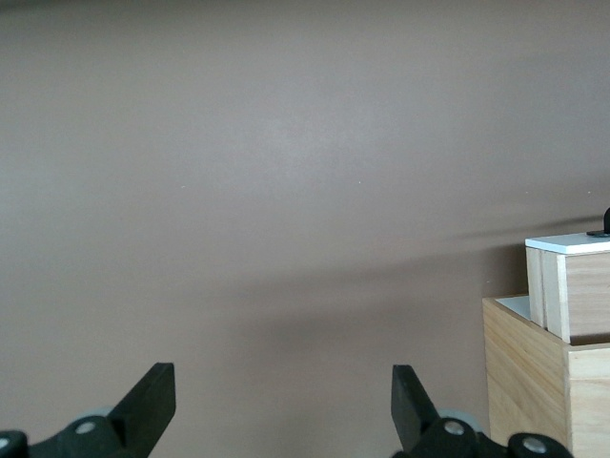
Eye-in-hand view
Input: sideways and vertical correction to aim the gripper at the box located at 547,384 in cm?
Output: About 28.9 cm right and 13.6 cm down.
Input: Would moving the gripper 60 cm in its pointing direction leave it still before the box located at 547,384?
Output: no
